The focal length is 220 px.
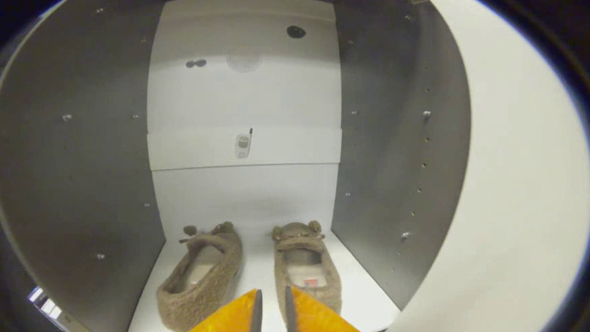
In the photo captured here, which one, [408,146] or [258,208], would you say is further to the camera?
[258,208]

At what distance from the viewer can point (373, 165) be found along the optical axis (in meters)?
0.32

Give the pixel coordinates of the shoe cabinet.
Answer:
[72,174]

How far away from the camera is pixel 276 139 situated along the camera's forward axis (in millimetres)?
388

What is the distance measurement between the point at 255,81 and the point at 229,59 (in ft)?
0.22

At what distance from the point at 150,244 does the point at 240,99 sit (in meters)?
0.32

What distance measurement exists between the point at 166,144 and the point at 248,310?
33.6 cm

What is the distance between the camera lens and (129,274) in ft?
0.61

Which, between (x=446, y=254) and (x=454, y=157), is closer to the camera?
(x=446, y=254)

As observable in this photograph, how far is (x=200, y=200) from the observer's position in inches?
14.60

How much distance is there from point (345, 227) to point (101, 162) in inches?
15.83

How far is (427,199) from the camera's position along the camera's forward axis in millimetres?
217

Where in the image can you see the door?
[514,208]

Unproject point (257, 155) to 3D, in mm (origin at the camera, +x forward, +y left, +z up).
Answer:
(384, 64, 22)

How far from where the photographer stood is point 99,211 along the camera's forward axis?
0.518 ft

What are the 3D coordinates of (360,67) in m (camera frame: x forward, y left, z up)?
(0.331, -0.112, 0.195)

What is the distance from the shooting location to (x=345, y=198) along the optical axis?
1.306 ft

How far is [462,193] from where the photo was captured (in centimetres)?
15.2
